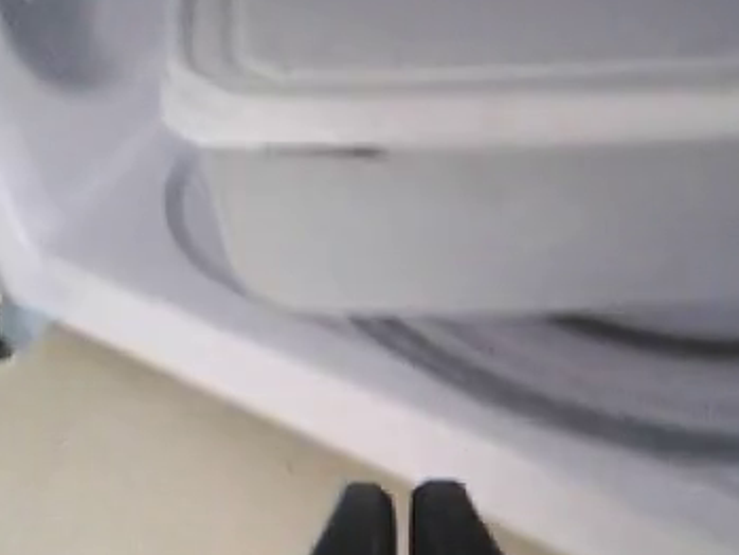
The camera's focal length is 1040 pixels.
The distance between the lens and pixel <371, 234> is 20.4 cm.
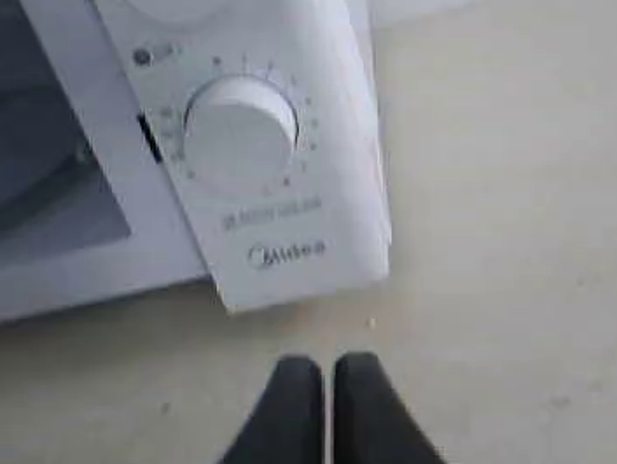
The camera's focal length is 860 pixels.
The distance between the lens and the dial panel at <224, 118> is 32.8 cm.
